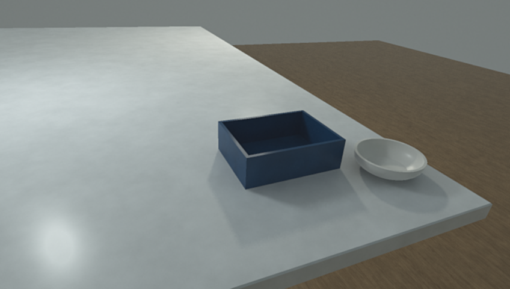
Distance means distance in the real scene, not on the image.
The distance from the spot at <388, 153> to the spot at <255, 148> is 9.5 inches.
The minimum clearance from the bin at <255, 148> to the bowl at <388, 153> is 0.9 inches.
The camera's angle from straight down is 62°.
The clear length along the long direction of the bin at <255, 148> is 6.4 inches.
